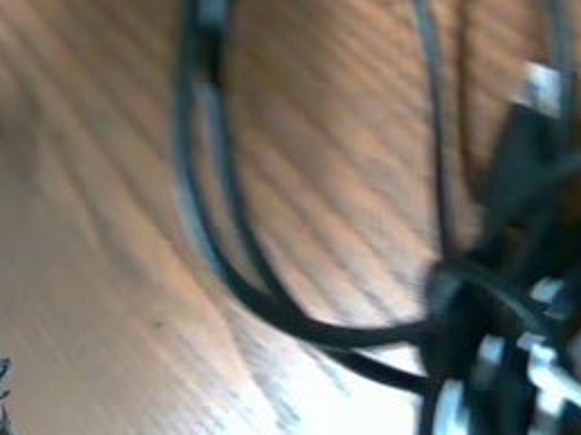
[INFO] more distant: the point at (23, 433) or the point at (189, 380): the point at (23, 433)
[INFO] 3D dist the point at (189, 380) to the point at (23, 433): 0.07m
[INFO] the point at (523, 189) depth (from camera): 0.17m
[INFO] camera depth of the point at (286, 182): 0.21m
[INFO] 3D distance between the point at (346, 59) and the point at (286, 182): 0.04m
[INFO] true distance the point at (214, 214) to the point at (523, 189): 0.10m
